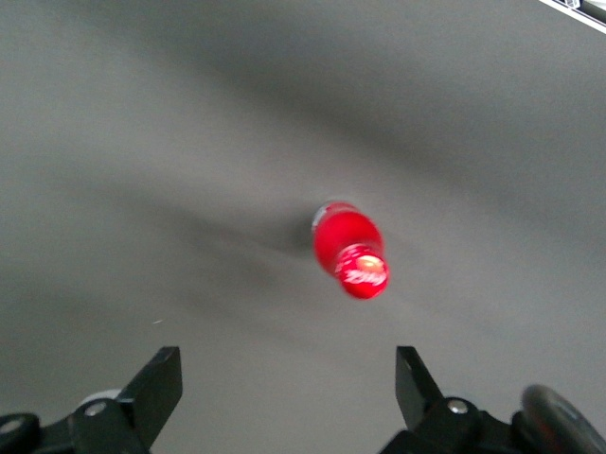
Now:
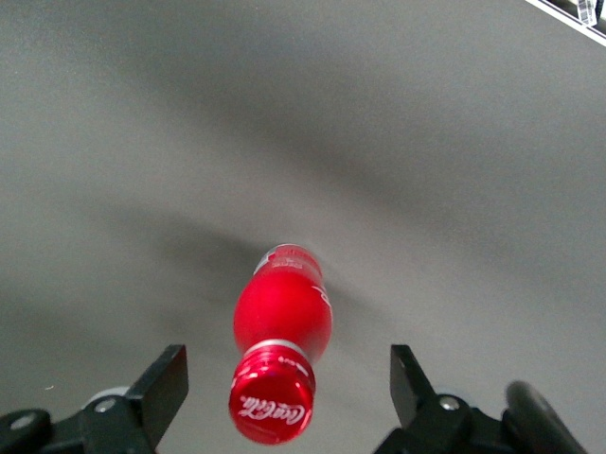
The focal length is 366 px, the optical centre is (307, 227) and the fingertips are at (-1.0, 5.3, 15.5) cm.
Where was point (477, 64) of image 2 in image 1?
[482, 47]
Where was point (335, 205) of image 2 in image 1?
[369, 167]
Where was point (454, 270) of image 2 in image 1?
[469, 215]
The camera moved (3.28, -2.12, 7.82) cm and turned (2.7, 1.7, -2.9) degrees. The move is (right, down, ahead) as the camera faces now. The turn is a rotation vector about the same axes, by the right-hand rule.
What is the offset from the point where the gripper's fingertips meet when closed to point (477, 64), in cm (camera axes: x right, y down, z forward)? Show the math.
Same point in image 1: (482, 47)
Lens distortion: small, but the parallax is too slight for a reliable depth
Estimated depth ≈ 28.2 cm
Right of the camera ≈ 13.3 cm
Down from the camera ≈ -12.7 cm
Offset = (right, down, depth) − fingertips = (13.3, -12.7, 28.2) − (-1.0, 5.3, 15.5) = (14.3, -18.0, 12.7) cm
If I closed now, would that point be between the fingertips? no
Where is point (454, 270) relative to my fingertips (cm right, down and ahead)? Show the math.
Same point in image 1: (469, 215)
Lens distortion: small
Corrected for the turn = (469, 215) rotated by (-2.7, -1.7, 2.9) degrees = (456, 240)
Disparity in y = 240 − 270 = -30 px
Pixels from centre = 240 − 227 = 13 px
Depth = (focal length × move down − pixels from centre × move ahead) / disparity = (366 × (-2.12) − 13 × 7.82) / (-30) = (-775.92 − 101.66) / (-30) = -877.58 / (-30) = 29.3 cm
Right of the camera = (x − centre x) × depth / focal length = (454 − 307) × 29.3 / 366 = 11.8 cm
Down from the camera = (y − centre y) × depth / focal length = (270 − 227) × 29.3 / 366 = 3.4 cm
Offset = (right, down, depth) − fingertips = (11.8, 3.4, 29.3) − (-1.0, 5.3, 15.5) = (12.8, -1.9, 13.8) cm
If I closed now, would that point be between the fingertips? no
